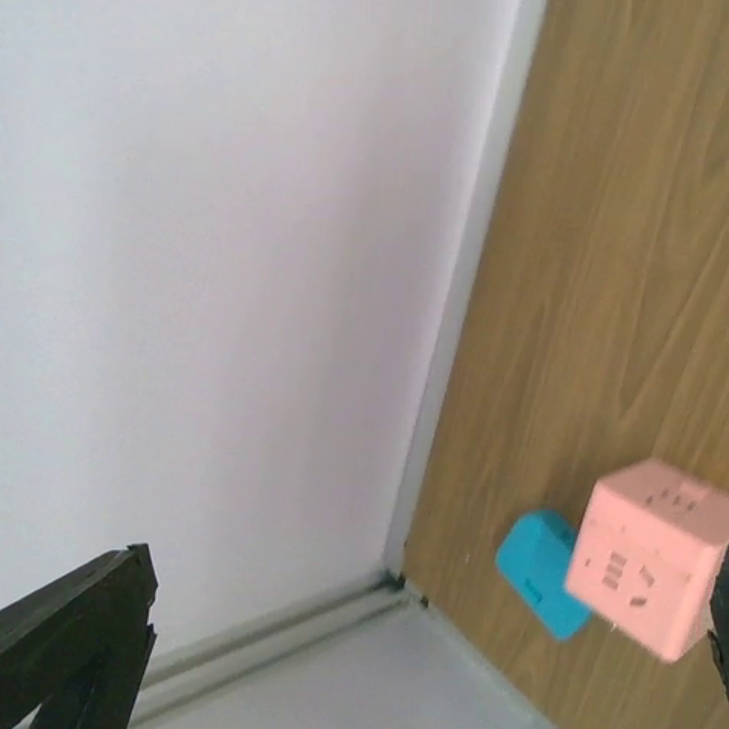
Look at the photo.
Q1. Along the viewing direction, how far away is the pink block? No need to be exact. Write numbers in words.
A1. two hundred fifty millimetres

Q2. how far is the pink block off the gripper centerline, left or right? No need to be exact. Write numbers in words.
A2. right ninety-eight millimetres

